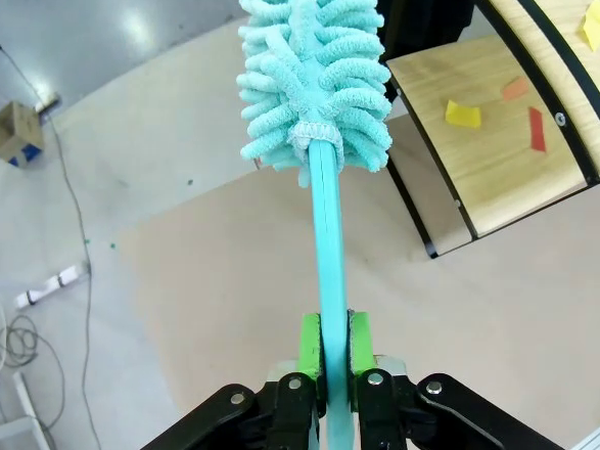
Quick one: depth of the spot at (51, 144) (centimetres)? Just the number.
158.6
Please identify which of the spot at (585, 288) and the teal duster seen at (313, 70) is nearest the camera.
teal duster seen at (313, 70)
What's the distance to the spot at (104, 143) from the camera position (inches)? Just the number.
61.3
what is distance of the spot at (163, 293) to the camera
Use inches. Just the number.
19.0
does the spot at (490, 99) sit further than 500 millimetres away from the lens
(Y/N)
N
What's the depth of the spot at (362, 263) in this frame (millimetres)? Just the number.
474
